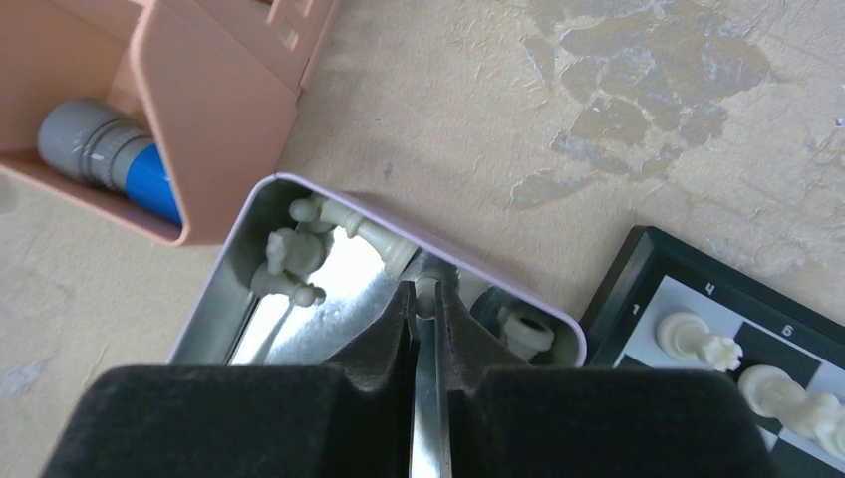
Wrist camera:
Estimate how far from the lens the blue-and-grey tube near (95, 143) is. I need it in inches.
around 6.2 in
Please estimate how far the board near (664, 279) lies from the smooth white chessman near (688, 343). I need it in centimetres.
around 2.4 cm
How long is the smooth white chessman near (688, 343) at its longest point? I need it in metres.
around 0.029 m
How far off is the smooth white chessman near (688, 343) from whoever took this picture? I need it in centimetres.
around 15.1 cm
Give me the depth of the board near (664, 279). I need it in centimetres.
around 15.9 cm
